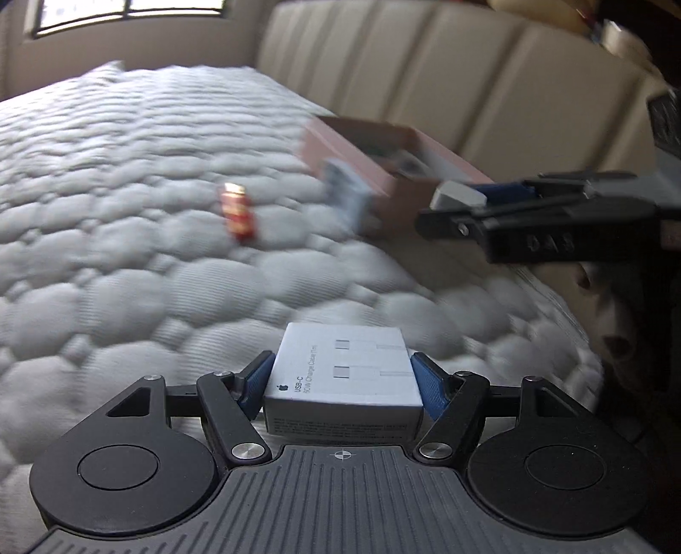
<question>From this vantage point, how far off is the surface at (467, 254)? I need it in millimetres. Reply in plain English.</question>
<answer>The surface at (467, 254) has a depth from the camera of 353 millimetres.</answer>
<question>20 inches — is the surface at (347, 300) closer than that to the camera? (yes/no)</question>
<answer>yes</answer>
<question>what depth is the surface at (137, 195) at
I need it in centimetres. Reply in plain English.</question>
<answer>Along the camera's viewing axis, the surface at (137, 195) is 27.4 centimetres out.</answer>
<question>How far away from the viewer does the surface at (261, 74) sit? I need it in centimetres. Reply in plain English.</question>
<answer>The estimated depth of the surface at (261, 74) from the camera is 101.7 centimetres.</answer>
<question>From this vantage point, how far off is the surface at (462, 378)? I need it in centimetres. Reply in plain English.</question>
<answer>The surface at (462, 378) is at a depth of 9.6 centimetres.</answer>
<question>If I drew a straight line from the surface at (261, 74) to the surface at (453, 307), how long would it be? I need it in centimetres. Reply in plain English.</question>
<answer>The direct distance between the surface at (261, 74) and the surface at (453, 307) works out to 117.6 centimetres.</answer>
